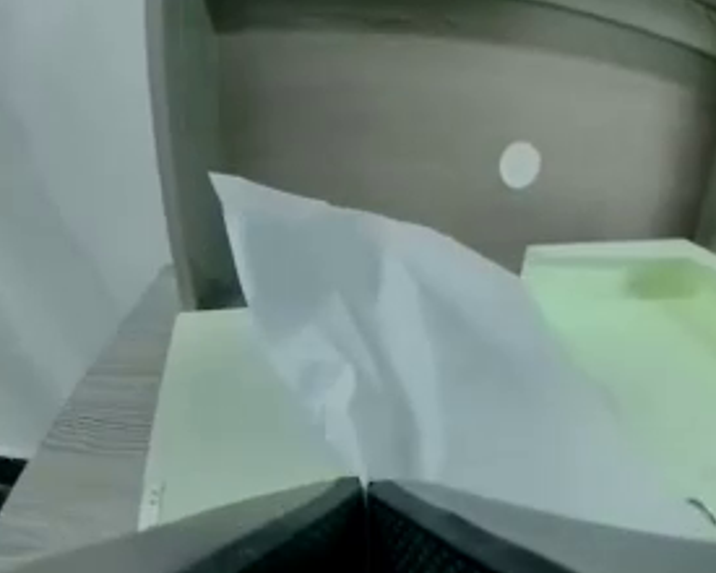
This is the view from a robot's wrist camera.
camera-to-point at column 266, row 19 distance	30.5cm
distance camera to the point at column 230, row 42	31.1cm
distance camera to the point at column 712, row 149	40.3cm
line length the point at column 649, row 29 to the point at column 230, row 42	43.5cm
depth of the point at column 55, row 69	30.2cm
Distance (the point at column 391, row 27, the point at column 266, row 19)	11.2cm
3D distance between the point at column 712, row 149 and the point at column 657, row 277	24.0cm
